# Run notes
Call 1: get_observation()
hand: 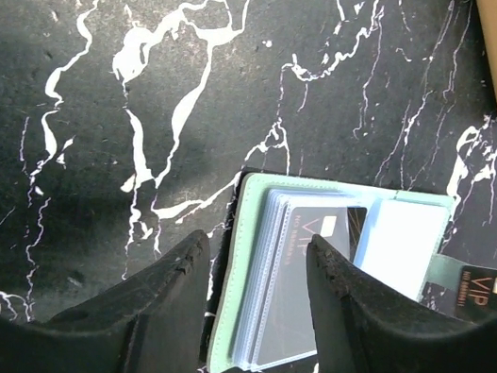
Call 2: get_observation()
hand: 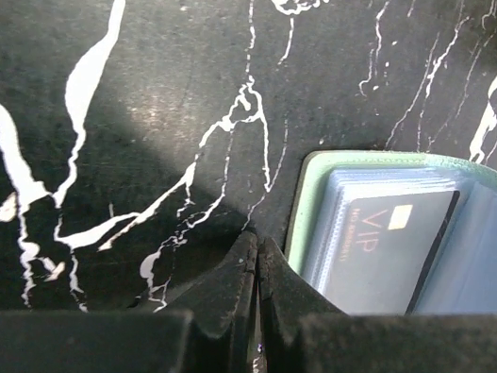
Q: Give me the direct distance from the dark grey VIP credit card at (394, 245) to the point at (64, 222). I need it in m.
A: Roughly 0.127m in a straight line.
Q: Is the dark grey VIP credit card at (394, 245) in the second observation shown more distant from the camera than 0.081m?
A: Yep.
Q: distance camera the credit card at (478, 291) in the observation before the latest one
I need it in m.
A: About 0.251m.
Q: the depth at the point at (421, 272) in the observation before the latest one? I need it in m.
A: Maybe 0.265m.
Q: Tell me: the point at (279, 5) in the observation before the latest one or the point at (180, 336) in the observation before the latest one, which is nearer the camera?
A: The point at (180, 336) in the observation before the latest one is nearer the lens.
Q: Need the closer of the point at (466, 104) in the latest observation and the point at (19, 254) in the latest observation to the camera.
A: The point at (19, 254) in the latest observation is closer to the camera.
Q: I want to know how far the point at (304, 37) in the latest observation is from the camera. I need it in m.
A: 0.125m.
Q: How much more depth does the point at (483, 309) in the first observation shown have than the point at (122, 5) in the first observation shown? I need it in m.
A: The gap is 0.106m.
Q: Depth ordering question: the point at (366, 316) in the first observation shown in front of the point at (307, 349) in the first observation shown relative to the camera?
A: Yep.
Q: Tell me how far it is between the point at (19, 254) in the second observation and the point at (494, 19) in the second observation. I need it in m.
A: About 0.200m apart.
